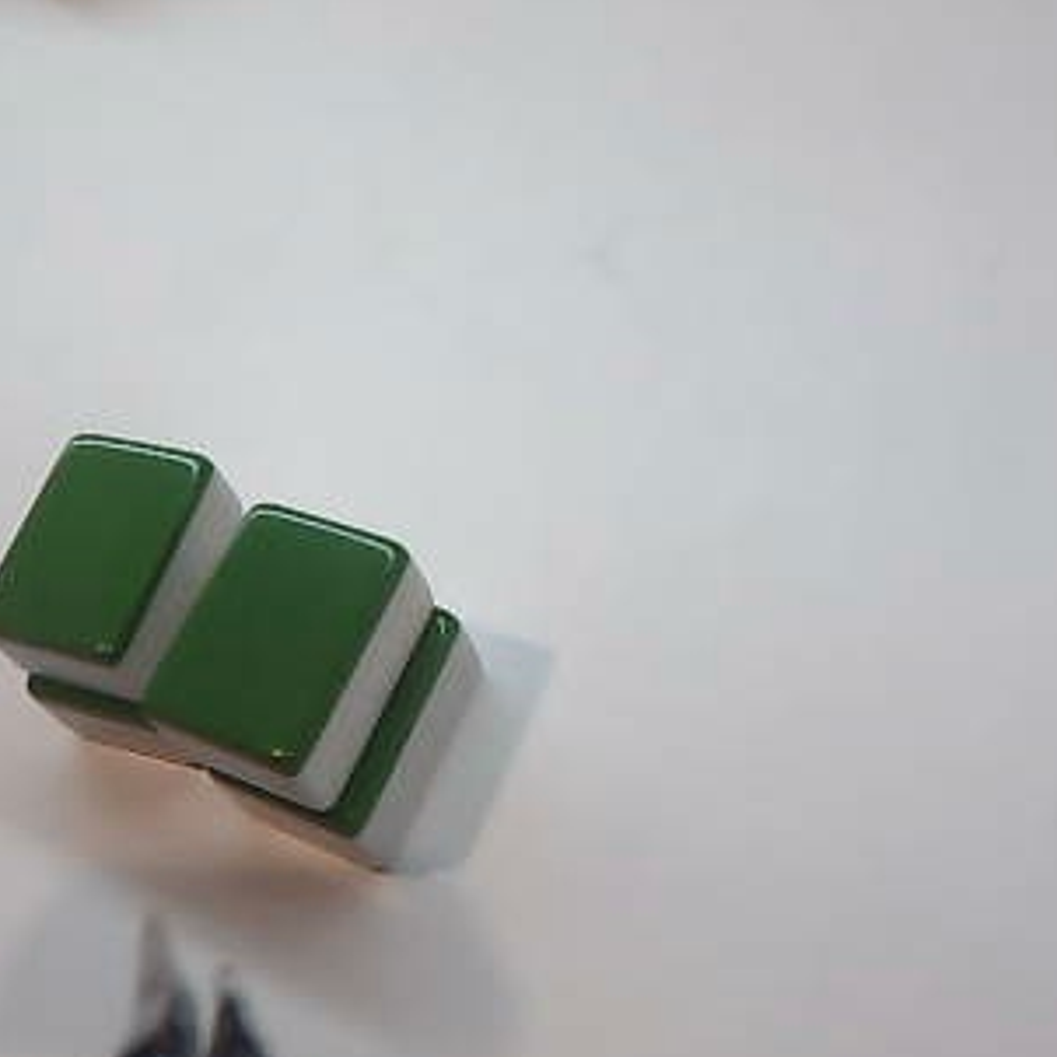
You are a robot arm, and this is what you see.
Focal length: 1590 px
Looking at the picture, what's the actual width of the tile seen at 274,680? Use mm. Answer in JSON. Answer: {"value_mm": 36}
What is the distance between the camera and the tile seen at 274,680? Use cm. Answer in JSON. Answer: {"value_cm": 26}
